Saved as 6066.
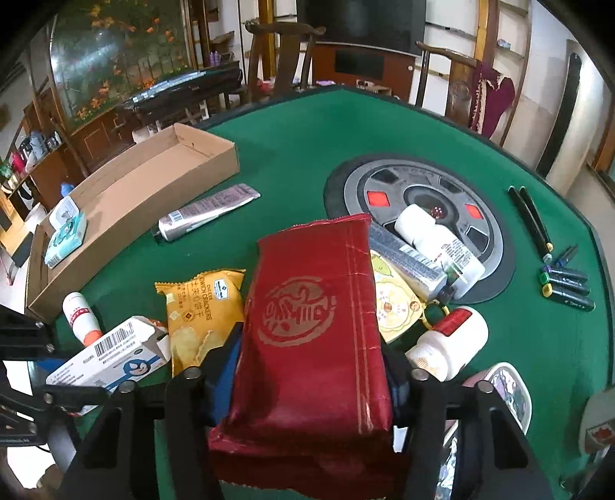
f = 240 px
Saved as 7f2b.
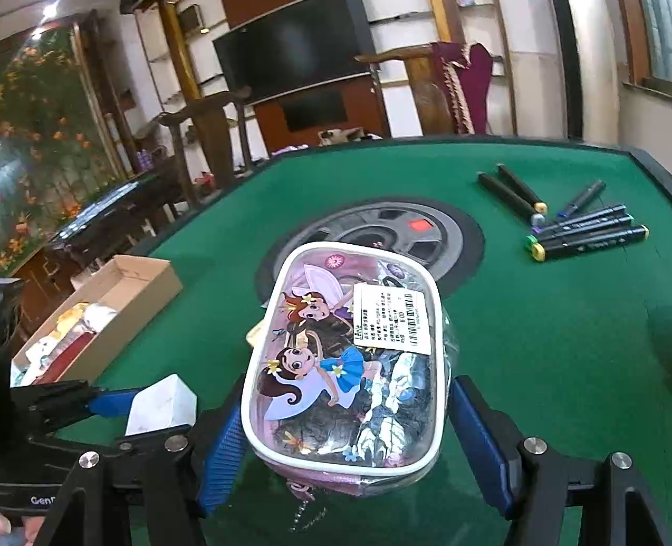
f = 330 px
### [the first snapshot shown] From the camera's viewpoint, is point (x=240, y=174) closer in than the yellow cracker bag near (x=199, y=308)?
No.

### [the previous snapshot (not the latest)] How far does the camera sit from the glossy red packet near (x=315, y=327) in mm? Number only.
94

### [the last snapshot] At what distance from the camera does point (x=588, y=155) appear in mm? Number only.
417

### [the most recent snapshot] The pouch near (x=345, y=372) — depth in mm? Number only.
103

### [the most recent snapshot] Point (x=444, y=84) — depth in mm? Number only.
1003

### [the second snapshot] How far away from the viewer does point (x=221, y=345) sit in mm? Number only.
257

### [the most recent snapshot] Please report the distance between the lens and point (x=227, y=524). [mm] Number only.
129

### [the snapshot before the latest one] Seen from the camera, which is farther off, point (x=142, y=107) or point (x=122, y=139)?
point (x=122, y=139)

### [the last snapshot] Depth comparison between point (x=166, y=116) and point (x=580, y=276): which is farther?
point (x=166, y=116)

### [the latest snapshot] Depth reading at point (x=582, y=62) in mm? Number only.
1033

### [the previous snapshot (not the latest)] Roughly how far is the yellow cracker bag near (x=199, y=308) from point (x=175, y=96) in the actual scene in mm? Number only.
1707

